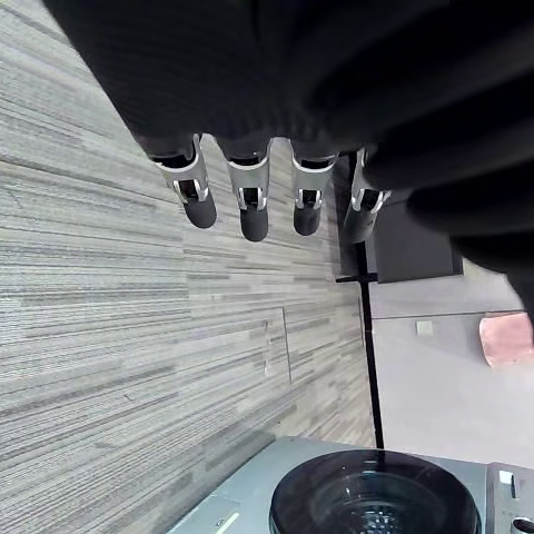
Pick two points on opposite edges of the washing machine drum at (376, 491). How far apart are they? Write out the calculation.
True size ≈ 42.6 cm
Edge pixels: (275, 491), (468, 491)
Apparent size = 468 - 275 = 193 px
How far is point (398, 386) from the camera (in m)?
2.162
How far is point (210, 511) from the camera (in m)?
0.780
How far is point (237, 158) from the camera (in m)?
0.124
